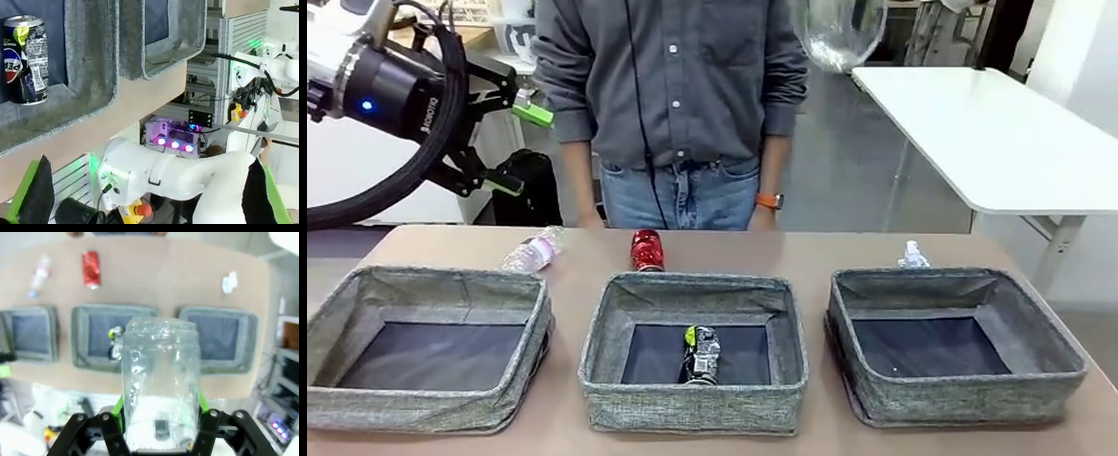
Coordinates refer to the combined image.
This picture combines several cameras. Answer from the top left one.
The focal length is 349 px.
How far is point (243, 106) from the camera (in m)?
2.013
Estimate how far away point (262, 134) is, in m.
2.211
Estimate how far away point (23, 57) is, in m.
0.429
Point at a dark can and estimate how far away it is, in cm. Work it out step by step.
Location: (25, 60)
Endpoints: (23, 15), (27, 104)
Apparent size = √((27 - 23)² + (104 - 15)²) = 89 px
True size ≈ 11.5 cm
Depth = focal length × true size / apparent size = 349 × 11.5 / 89 = 45.1 cm
